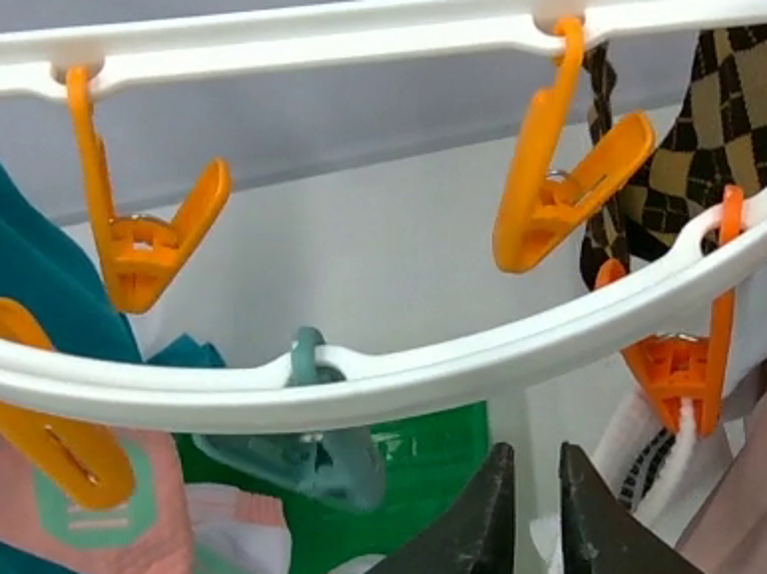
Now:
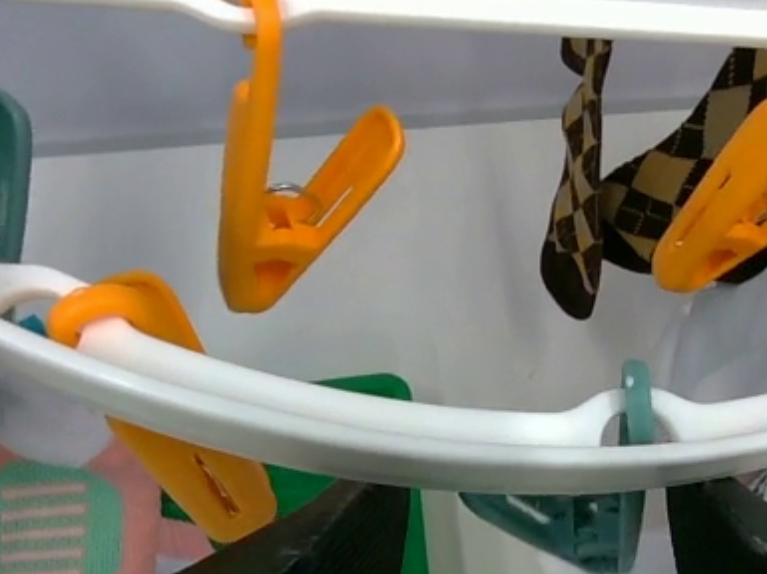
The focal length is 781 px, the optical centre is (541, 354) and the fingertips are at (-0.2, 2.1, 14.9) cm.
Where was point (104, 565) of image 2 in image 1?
[146, 515]
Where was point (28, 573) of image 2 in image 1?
[88, 521]
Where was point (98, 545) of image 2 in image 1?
[140, 501]
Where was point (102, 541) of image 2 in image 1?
[143, 498]
